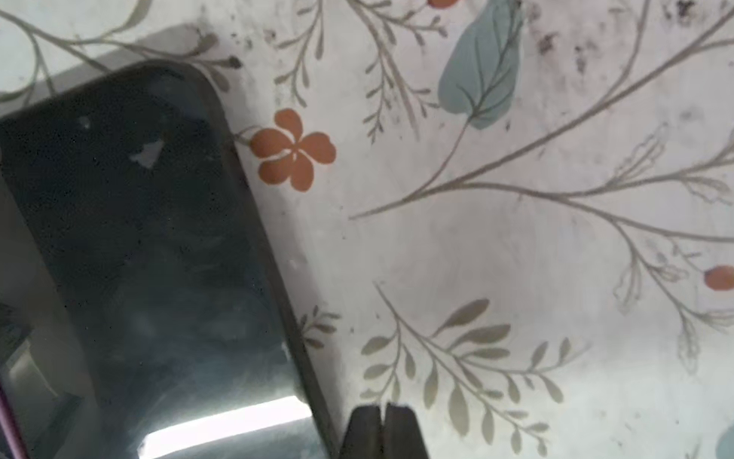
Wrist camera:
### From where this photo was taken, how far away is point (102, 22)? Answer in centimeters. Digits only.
11.7

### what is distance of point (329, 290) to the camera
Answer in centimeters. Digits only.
12.5

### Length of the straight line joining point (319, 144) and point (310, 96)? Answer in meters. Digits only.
0.011

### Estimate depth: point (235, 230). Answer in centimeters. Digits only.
11.3

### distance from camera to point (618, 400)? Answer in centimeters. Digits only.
12.4

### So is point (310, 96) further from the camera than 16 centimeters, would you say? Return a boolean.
false

